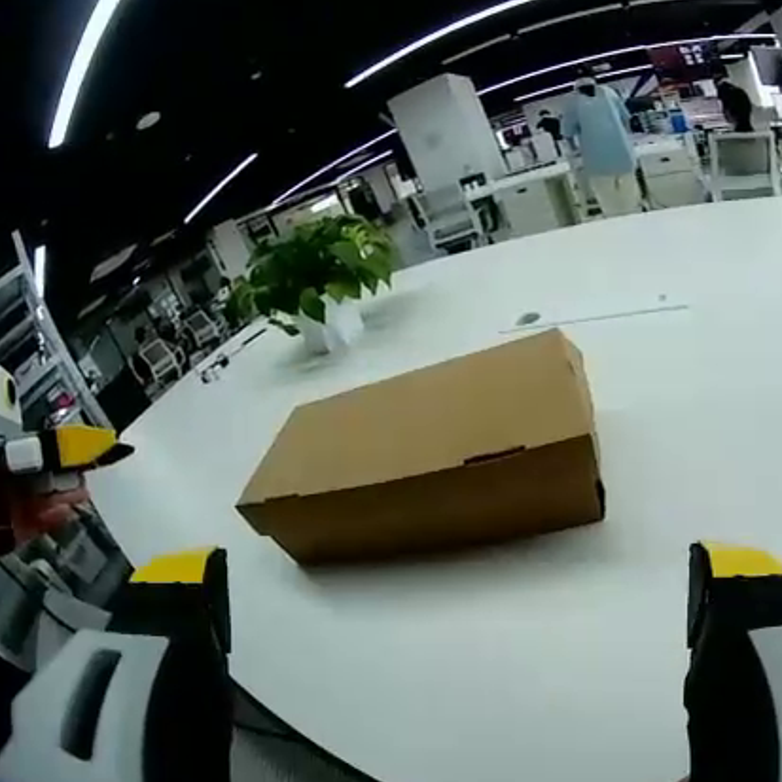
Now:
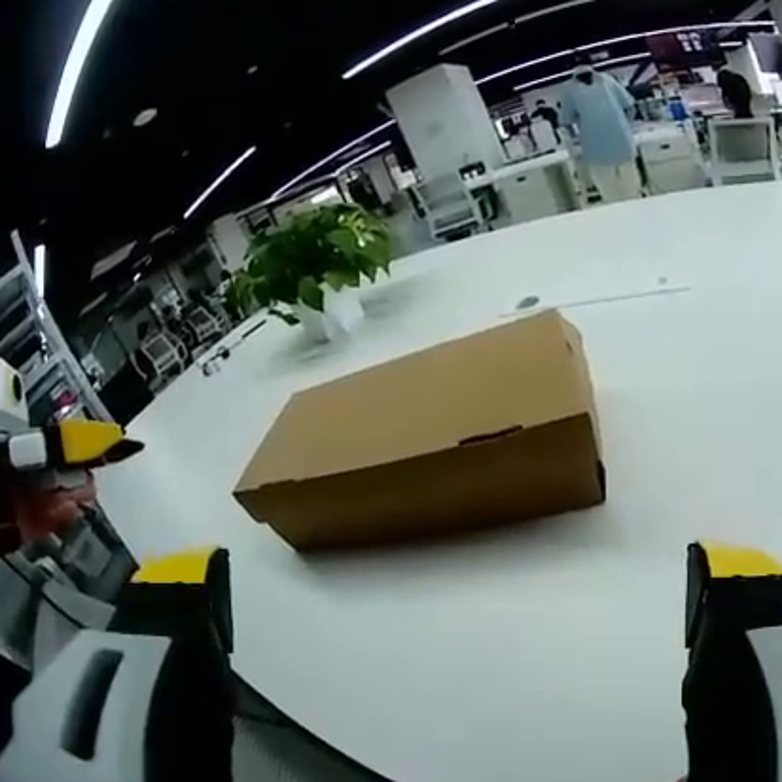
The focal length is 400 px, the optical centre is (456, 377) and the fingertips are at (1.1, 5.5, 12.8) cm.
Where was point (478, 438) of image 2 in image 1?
[481, 457]
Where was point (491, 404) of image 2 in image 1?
[493, 422]
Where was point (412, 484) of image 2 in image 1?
[416, 501]
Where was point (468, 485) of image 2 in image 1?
[470, 502]
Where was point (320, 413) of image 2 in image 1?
[323, 427]
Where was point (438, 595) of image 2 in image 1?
[440, 609]
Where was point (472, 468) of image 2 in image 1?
[475, 486]
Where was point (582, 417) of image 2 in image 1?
[583, 438]
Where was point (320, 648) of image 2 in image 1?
[324, 660]
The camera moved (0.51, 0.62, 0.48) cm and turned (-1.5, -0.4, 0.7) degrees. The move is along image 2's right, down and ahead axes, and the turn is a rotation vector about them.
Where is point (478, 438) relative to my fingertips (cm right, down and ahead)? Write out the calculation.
In image 1: (481, 457)
Lens distortion: small
Corrected for the turn = (481, 457) rotated by (1.5, 0.4, -0.7) degrees = (485, 446)
Shift in y = 446 - 438 = 8 px, too small to triangulate
Estimated depth ≈ 24.2 cm
Right of the camera = (x - centre x) * depth / focal length = (478 - 456) * 24.2 / 400 = 1.3 cm
Down from the camera = (y - centre y) * depth / focal length = (438 - 377) * 24.2 / 400 = 3.7 cm
Offset = (right, down, depth) - fingertips = (1.3, 3.7, 24.2) - (1.1, 5.5, 12.8) = (0.2, -1.8, 11.4) cm
Between the fingers? no
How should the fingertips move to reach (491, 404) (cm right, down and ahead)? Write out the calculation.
In image 1: (493, 422)
Lens distortion: small
Corrected for the turn = (493, 422) rotated by (1.5, 0.4, -0.7) degrees = (496, 411)
Shift in y = 411 - 404 = 7 px, too small to triangulate
Estimated depth ≈ 26.6 cm
Right of the camera = (x - centre x) * depth / focal length = (491 - 456) * 26.6 / 400 = 2.3 cm
Down from the camera = (y - centre y) * depth / focal length = (404 - 377) * 26.6 / 400 = 1.8 cm
Offset = (right, down, depth) - fingertips = (2.3, 1.8, 26.6) - (1.1, 5.5, 12.8) = (1.2, -3.7, 13.8) cm
Between the fingers? no
